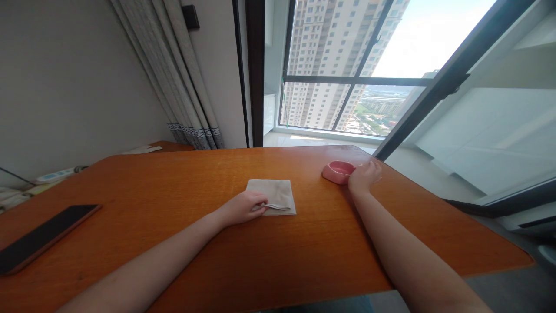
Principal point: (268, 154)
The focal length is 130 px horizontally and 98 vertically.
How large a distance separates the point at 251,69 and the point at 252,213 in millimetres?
1003

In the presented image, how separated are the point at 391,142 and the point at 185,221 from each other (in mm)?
1216

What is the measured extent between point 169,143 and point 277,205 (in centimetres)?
131.9

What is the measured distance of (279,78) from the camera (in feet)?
6.25

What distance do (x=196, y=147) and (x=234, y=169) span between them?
76.2 centimetres

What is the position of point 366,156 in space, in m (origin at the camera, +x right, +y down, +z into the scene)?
(0.445, 0.012, 0.611)

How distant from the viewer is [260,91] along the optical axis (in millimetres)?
909

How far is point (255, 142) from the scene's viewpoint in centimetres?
118.7

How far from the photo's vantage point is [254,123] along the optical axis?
1063mm

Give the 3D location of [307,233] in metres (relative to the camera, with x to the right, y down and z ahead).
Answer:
(0.086, 0.232, 0.298)

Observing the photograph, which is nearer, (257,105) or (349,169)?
(349,169)

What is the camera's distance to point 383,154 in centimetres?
97.6

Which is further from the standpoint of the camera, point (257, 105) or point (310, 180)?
point (257, 105)

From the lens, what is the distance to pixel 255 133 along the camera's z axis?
1.12 metres

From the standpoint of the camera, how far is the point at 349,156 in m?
0.59

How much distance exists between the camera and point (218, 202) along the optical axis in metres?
0.38

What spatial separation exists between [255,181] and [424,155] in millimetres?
2787

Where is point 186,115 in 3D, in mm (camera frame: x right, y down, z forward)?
(-543, -336, 883)

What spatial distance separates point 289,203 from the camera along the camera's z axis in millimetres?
342

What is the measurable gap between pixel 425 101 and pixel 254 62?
3.183 feet
